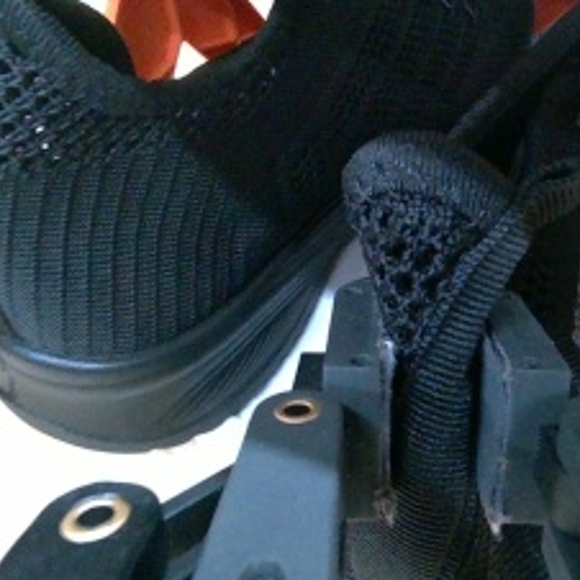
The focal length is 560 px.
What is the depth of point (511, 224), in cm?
7.8
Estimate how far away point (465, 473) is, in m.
0.085
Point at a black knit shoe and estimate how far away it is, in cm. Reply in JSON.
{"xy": [145, 234], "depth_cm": 12.5}
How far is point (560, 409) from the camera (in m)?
0.076
